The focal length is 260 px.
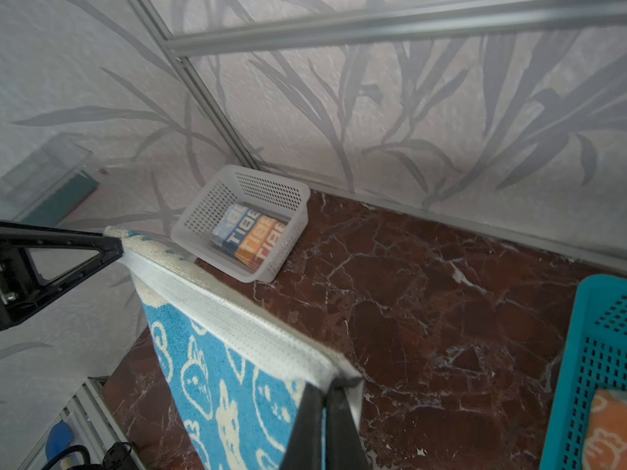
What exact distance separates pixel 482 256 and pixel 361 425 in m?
0.38

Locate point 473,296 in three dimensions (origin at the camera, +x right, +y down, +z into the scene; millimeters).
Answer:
(304, 110, 496)

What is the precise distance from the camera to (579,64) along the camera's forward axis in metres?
0.30

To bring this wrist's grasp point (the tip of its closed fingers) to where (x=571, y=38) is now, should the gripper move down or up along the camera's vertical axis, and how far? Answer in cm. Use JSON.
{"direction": "up", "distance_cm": 25.7}

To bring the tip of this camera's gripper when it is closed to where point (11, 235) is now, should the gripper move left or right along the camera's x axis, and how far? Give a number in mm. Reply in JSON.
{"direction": "left", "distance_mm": 212}

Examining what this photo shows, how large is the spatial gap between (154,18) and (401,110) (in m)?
0.59

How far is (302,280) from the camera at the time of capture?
64.4 cm

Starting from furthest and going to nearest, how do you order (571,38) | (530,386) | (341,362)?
(530,386), (571,38), (341,362)

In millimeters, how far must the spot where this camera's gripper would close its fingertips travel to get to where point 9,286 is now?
239

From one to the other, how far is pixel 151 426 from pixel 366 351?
50.2cm

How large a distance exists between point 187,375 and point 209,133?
74.4cm

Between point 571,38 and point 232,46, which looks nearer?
point 571,38

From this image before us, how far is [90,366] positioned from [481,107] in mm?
1045

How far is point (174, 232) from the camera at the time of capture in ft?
2.43

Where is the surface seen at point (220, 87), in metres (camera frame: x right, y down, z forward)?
(-0.241, -0.360, 0.697)

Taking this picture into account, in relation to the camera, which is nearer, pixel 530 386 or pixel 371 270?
pixel 530 386

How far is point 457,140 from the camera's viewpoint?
464mm

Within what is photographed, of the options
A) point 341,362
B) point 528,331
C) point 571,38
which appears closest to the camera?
point 341,362

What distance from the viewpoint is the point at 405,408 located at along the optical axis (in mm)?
447

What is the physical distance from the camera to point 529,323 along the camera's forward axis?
444 millimetres

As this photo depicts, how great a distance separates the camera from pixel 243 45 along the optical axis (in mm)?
521

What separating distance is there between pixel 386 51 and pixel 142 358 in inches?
33.05

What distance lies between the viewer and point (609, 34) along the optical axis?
0.28 metres

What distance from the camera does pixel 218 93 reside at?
28.45 inches

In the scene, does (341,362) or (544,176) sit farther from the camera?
(544,176)

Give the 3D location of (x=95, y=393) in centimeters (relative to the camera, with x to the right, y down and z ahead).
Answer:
(-55.4, 37.8, 68.6)

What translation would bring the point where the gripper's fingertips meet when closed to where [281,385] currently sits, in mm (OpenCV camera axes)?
(-15, 9, 19)
